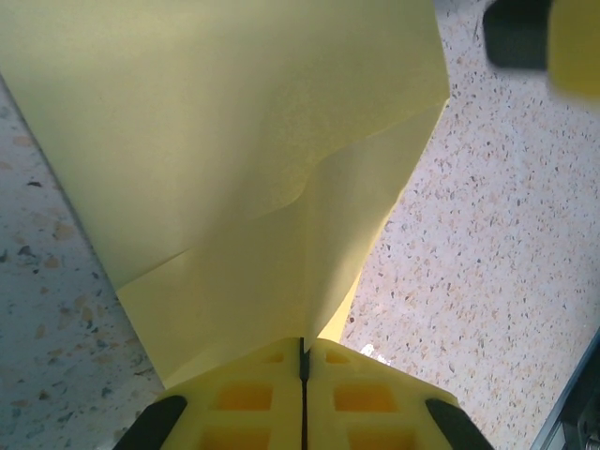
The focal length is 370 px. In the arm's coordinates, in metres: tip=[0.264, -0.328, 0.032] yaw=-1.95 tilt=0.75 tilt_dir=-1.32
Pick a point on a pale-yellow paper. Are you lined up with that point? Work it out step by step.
Pale-yellow paper: pixel (232, 144)
Spot straight below the gripper: (261, 333)
Gap right in the picture: about -0.011 m
Gap up in the picture: about 0.056 m
Picture right, in the arm's axes = (cos(yaw), sin(yaw)) = (cos(-1.95), sin(-1.95)) = (-0.370, -0.929)
Picture up, in the arm's axes = (-sin(yaw), cos(yaw)) = (0.929, -0.370)
Move = gap right * picture right + gap up * picture up = -0.011 * (-0.370, -0.929) + 0.056 * (0.929, -0.370) = (0.056, -0.011) m
Goal = tip + move = (0.264, -0.328) + (0.056, -0.011) = (0.320, -0.339) m
Distance to move = sqrt(0.056^2 + (-0.011)^2) = 0.057 m
Lined up (within 0.02 m)? 0.057 >= 0.02, so no
